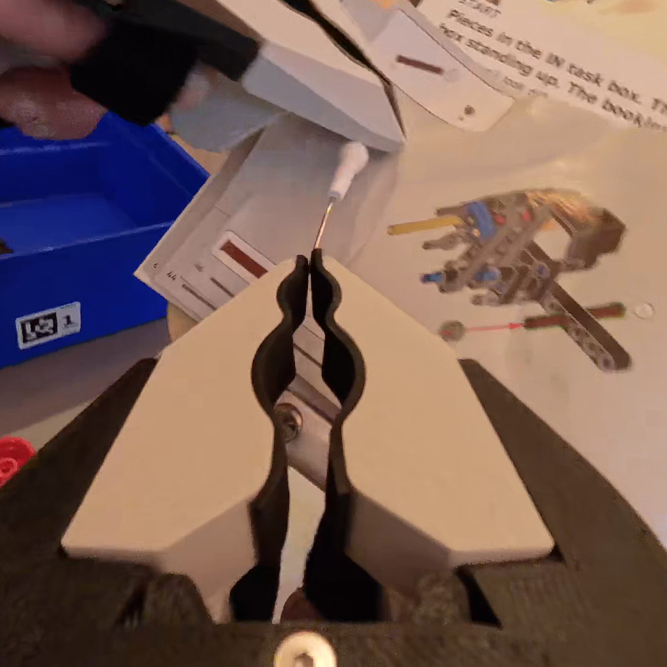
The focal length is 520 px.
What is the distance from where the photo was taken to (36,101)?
16.2cm

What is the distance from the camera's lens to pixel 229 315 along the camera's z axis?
0.105m

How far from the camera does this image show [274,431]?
8.0 cm

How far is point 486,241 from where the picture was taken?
16.2 cm

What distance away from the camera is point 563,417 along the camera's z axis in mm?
138

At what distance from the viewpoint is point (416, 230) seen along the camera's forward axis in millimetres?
170

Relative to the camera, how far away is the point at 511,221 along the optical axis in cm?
16.2

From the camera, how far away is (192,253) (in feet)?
0.617

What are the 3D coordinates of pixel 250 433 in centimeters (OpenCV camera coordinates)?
(-1.3, 1.5, 7.9)

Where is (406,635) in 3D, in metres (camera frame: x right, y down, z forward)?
(0.007, 0.030, 0.054)

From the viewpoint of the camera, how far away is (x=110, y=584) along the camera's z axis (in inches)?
2.37
